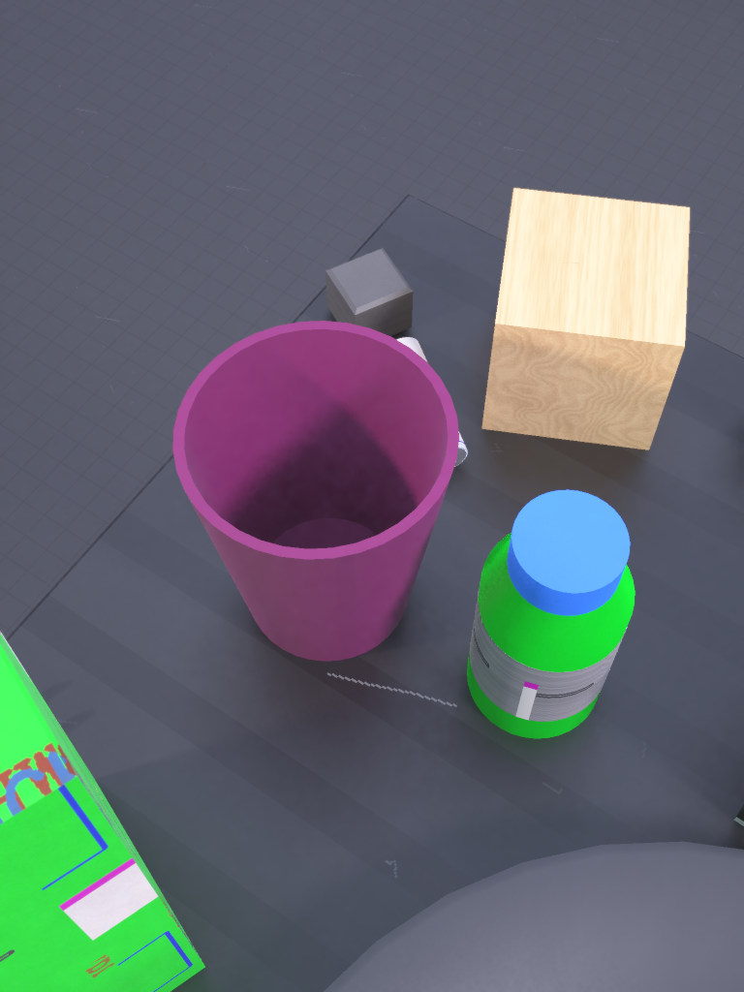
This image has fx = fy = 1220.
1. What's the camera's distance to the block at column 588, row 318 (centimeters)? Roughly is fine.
It's roughly 39 cm from the lens.
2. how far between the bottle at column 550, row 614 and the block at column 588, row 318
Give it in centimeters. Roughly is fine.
About 11 cm, straight-line.
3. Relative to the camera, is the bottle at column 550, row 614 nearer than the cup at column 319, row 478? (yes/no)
yes
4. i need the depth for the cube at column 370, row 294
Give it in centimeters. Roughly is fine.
Somewhere near 44 cm.
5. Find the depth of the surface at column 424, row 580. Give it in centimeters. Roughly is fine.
Its depth is about 40 cm.
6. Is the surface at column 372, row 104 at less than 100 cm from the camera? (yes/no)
no
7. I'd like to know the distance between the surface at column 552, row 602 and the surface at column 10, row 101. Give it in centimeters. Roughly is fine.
Straight line: 150 cm.
